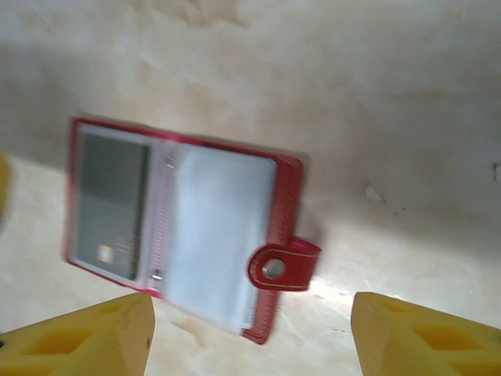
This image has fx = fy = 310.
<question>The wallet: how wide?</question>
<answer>10.7 centimetres, roughly.</answer>
